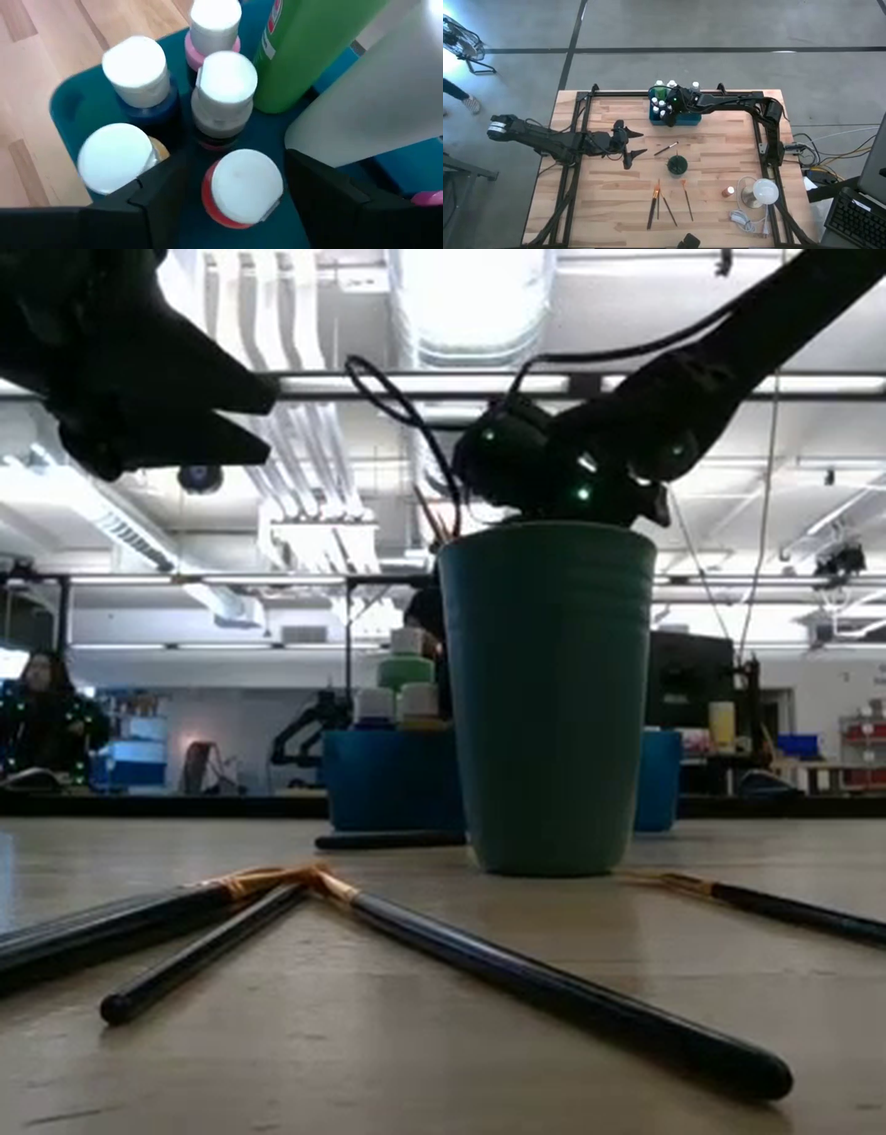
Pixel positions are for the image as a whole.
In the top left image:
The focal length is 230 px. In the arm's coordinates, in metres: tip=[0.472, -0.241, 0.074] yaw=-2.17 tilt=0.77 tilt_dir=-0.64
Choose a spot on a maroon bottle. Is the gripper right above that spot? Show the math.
Maroon bottle: pixel (223, 86)
Where the gripper would land: (241, 160)
Offset right in the image ≈ -0.010 m
Offset up in the image ≈ 0.026 m
Image right, in the arm's axes = (cos(yaw), sin(yaw)) = (cos(-2.17), sin(-2.17)) = (-0.564, -0.826)
Image up, in the arm's axes = (-sin(yaw), cos(yaw)) = (0.826, -0.564)
Move = offset right * image right + offset up * image up = -0.010 * (-0.564, -0.826) + 0.026 * (0.826, -0.564) = (0.027, -0.006) m
Target = tip + move = (0.472, -0.241) + (0.027, -0.006) = (0.499, -0.247) m
Distance to move = sqrt(0.027^2 + (-0.006)^2) = 0.028 m
Lined up (within 0.02 m)? 0.028 >= 0.02, so no
